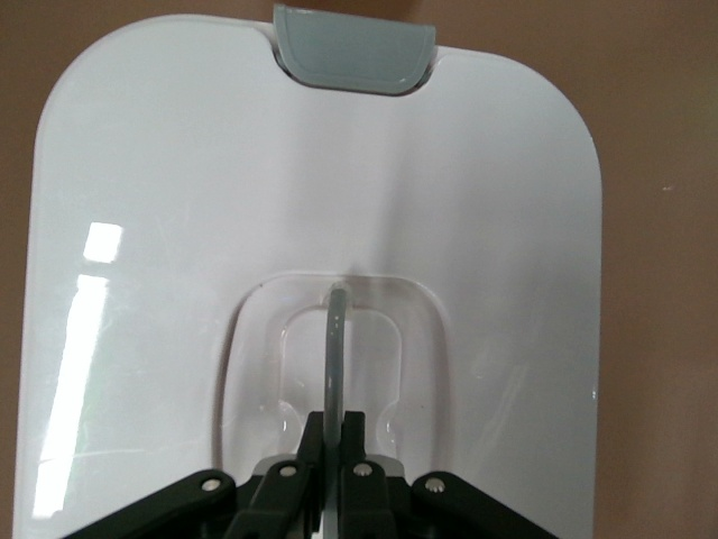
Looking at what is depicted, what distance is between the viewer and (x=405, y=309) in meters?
0.201

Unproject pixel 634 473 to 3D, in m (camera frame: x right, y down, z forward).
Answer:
(0.262, 0.192, 0.415)

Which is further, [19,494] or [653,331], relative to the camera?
[653,331]

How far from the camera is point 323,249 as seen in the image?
0.194 meters

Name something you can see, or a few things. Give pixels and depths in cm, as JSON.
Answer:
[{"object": "lid", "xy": [169, 224], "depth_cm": 17.8}]

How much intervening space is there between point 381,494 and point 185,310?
11.7 centimetres

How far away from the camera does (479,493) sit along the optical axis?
106 mm

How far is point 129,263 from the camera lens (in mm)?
174

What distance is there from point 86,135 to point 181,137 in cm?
3.4

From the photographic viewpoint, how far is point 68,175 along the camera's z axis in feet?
0.537

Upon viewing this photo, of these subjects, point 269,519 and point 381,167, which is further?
point 381,167

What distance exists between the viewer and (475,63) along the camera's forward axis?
0.184 metres

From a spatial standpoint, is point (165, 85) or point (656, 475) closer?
point (165, 85)

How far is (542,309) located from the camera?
0.644ft

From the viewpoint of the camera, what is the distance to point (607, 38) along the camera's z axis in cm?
42.4

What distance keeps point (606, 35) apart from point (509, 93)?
33.4 cm

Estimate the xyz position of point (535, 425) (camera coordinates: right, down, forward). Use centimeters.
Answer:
(7.9, 6.8, 19.6)

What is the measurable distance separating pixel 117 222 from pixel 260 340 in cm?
7.5
